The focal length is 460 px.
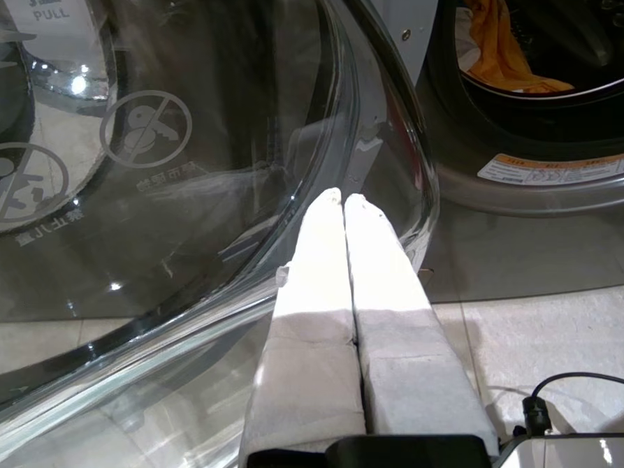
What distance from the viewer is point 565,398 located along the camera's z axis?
0.78 metres

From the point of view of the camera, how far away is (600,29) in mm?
570

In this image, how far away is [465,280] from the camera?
75.8 centimetres

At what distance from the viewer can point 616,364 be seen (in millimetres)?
806

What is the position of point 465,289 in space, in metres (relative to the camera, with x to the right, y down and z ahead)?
(0.263, 0.096, 0.793)

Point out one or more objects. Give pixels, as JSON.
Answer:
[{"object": "glass door", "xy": [133, 191]}]

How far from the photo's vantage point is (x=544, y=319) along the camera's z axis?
851 mm

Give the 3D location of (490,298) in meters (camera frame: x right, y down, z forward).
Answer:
(0.323, 0.118, 0.838)

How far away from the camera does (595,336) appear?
832mm

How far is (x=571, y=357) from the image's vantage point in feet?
2.67

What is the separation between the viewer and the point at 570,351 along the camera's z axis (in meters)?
0.82

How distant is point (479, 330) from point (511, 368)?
83 millimetres
